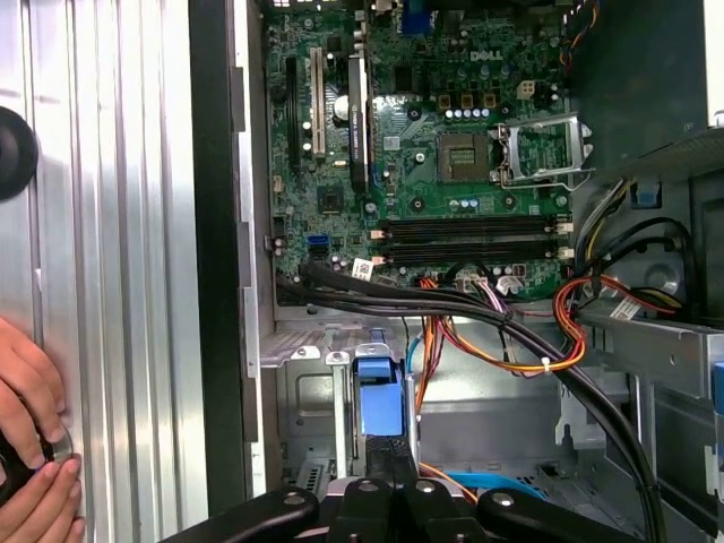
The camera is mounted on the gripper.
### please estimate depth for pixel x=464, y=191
That's 36.8 cm.

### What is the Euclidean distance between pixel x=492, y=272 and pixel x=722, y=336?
The distance is about 15.9 cm.

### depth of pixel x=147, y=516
I'd estimate 38.9 cm.

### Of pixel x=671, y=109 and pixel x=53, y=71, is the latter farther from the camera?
Yep

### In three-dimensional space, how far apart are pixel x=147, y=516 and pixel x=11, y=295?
Just about 22.7 cm.

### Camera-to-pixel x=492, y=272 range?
The camera is 35.7 cm from pixel x=492, y=272.

